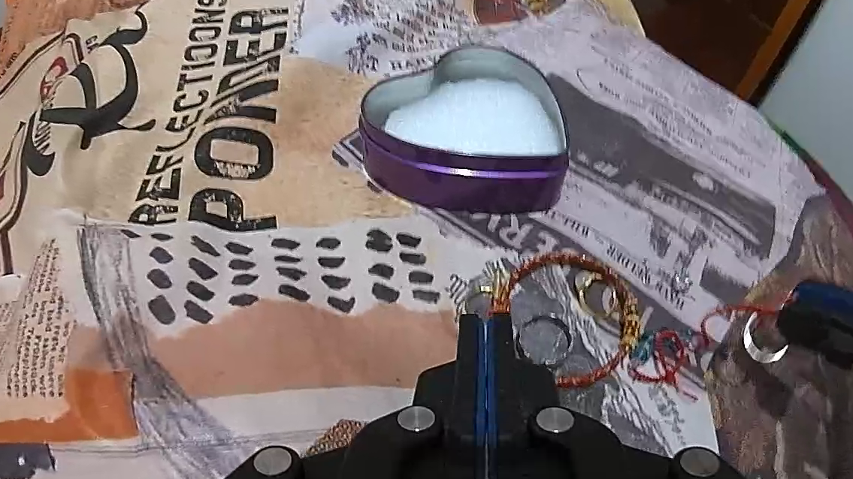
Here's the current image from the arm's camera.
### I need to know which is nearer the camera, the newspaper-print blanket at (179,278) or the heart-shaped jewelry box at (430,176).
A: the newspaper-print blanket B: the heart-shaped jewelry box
A

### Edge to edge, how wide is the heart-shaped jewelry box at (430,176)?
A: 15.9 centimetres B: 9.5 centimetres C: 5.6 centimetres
B

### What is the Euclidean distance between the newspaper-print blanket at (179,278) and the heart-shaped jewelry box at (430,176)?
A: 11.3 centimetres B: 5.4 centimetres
A

